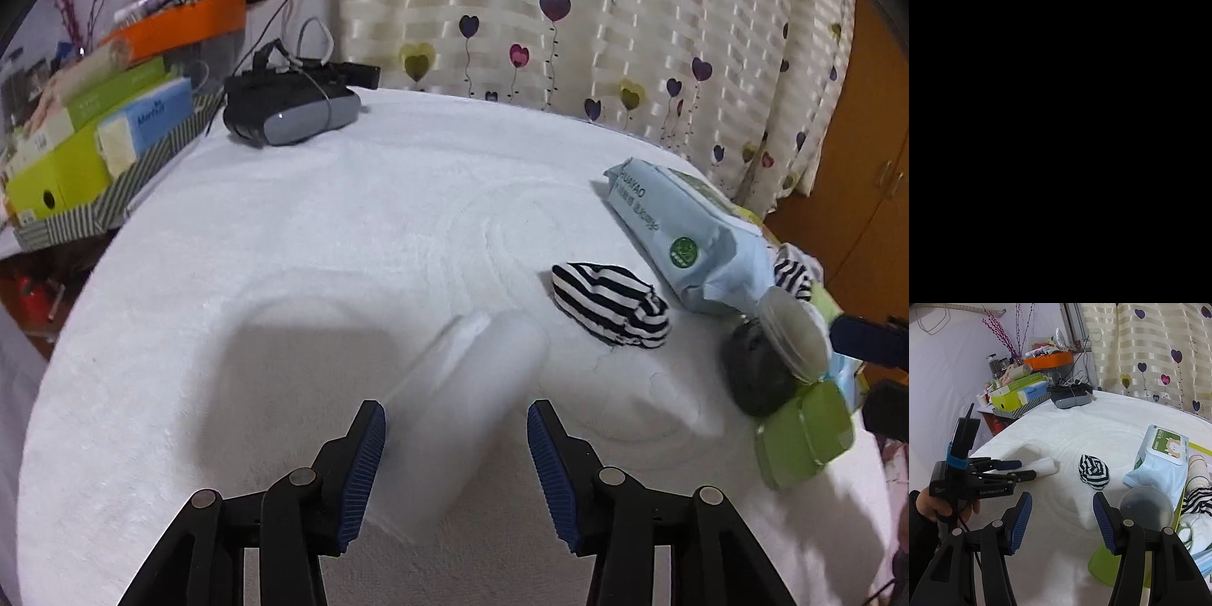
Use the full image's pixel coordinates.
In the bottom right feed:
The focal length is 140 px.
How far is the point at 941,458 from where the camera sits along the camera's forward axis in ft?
2.937

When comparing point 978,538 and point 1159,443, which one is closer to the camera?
point 978,538

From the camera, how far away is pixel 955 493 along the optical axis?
0.144 metres

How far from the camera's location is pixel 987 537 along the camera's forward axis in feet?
0.198

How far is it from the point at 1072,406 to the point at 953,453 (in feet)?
1.412

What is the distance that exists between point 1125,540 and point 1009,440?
40.9cm

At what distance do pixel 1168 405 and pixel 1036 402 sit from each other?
0.641m

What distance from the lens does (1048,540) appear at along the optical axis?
7.17 inches

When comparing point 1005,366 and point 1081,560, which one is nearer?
point 1081,560

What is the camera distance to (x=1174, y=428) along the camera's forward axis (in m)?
0.301

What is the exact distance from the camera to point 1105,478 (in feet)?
0.738

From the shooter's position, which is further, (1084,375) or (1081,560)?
(1084,375)

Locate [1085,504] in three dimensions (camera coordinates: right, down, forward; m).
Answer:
(0.039, 0.080, 0.216)

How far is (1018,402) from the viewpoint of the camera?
61.5 centimetres

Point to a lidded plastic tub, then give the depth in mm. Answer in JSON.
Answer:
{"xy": [1146, 510], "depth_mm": 132}

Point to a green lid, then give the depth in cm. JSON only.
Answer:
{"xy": [1104, 563], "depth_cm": 9.9}

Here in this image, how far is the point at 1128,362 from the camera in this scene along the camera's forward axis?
0.498 metres

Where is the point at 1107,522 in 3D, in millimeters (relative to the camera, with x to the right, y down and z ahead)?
(30, 43, 81)

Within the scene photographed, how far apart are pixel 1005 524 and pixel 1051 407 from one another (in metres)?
0.511
